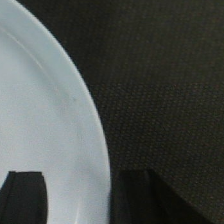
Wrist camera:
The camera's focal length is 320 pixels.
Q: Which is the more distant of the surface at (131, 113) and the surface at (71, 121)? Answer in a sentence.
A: Of the surface at (131, 113) and the surface at (71, 121), the one sitting further away is the surface at (131, 113).
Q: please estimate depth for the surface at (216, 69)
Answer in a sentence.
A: The z-distance from the camera to the surface at (216, 69) is 0.159m.
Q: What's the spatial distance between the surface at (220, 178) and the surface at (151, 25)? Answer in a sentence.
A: The distance of the surface at (220, 178) from the surface at (151, 25) is about 0.081m.
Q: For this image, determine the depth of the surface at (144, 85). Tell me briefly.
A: The surface at (144, 85) lies at roughly 0.153m from the camera.
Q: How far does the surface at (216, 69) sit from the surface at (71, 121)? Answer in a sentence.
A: Going straight from the surface at (71, 121) to the surface at (216, 69) covers 0.077m.
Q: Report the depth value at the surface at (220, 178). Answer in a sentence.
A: In this image, the depth of the surface at (220, 178) is roughly 0.161m.
